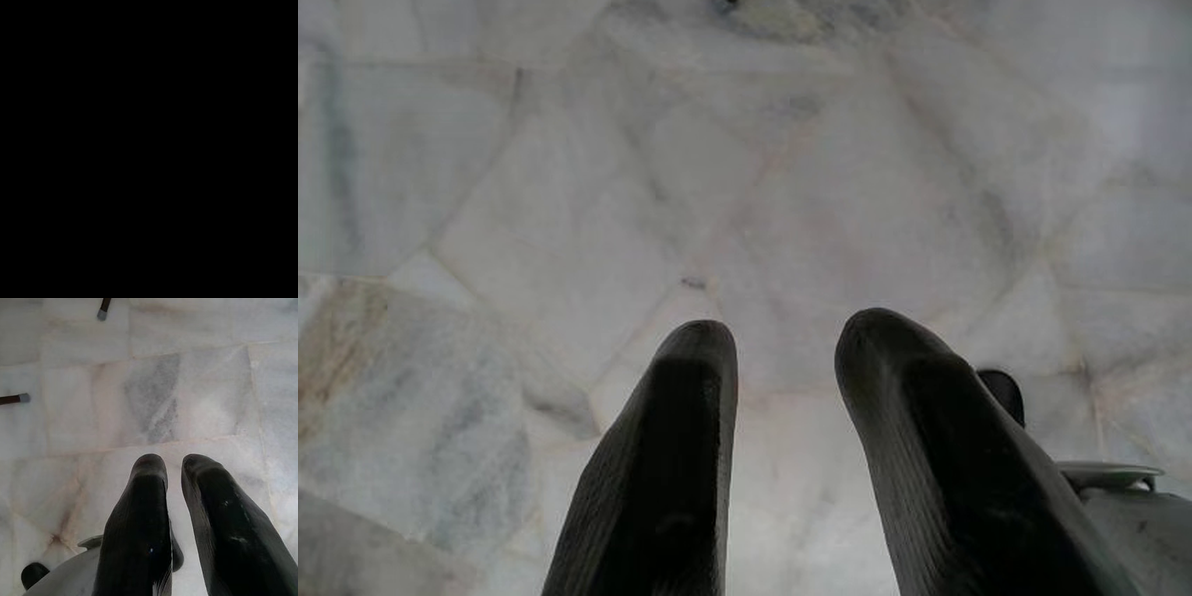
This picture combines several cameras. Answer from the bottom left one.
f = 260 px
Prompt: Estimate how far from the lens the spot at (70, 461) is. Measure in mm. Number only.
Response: 713

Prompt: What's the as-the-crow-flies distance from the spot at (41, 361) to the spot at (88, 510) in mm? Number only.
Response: 499

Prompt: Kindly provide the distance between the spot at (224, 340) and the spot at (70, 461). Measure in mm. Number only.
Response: 548

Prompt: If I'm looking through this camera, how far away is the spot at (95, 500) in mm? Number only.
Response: 686

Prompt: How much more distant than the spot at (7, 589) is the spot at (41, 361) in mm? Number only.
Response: 144

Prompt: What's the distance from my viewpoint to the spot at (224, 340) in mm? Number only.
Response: 722

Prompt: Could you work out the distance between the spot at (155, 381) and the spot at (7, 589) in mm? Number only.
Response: 681

